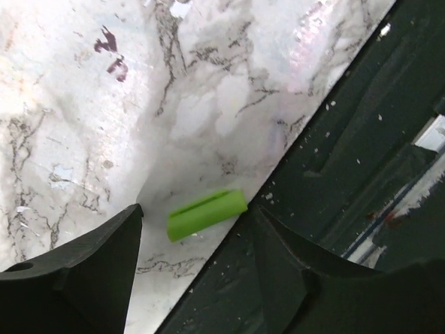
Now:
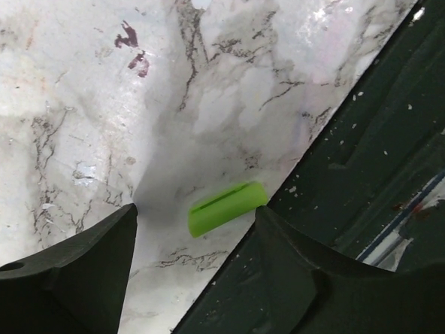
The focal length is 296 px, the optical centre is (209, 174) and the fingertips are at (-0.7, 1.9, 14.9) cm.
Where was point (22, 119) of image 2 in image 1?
out of view
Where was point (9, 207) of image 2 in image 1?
out of view
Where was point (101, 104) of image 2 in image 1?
[79, 107]
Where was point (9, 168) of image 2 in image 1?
out of view
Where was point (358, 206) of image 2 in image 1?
[333, 214]
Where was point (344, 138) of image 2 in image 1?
[318, 146]
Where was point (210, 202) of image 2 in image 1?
[189, 207]
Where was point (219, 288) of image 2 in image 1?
[197, 296]
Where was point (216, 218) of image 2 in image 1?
[195, 223]
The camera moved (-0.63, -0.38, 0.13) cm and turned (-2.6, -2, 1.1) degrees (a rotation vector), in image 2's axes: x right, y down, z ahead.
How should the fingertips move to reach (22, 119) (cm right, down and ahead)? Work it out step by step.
Match in image 1: out of view, so can't triangulate
Depth by eye ≈ 13.6 cm
Right of the camera = (x - centre x) * depth / focal length = (22 - 209) * 13.6 / 296 = -8.6 cm
Down from the camera = (y - centre y) * depth / focal length = (119 - 174) * 13.6 / 296 = -2.5 cm
Offset = (right, down, depth) - fingertips = (-8.6, -2.5, 13.6) - (-0.7, 1.9, 14.9) = (-7.9, -4.4, -1.3) cm
Would closing now pinch that exact spot? no
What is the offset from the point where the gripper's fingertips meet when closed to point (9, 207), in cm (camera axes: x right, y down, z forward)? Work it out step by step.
Match in image 1: out of view, so can't triangulate
Depth by eye ≈ 15.5 cm
Right of the camera = (x - centre x) * depth / focal length = (9 - 209) * 15.5 / 296 = -10.5 cm
Down from the camera = (y - centre y) * depth / focal length = (207 - 174) * 15.5 / 296 = 1.7 cm
Offset = (right, down, depth) - fingertips = (-10.5, 1.7, 15.5) - (-0.7, 1.9, 14.9) = (-9.8, -0.2, 0.6) cm
Would closing now pinch that exact spot? no
